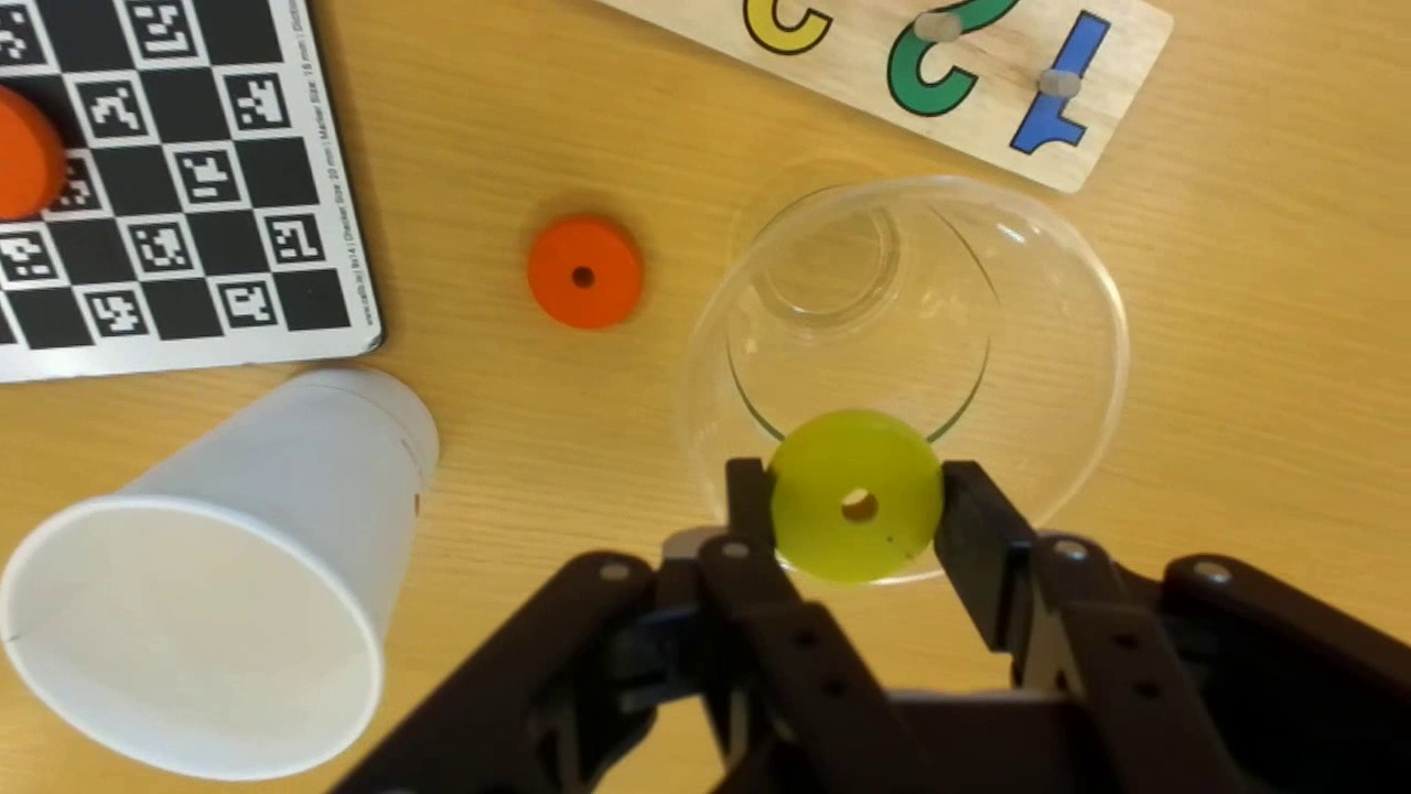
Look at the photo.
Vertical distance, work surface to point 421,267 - 0.00 m
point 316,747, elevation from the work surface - 0.11 m
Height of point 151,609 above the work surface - 0.08 m
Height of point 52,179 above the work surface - 0.02 m
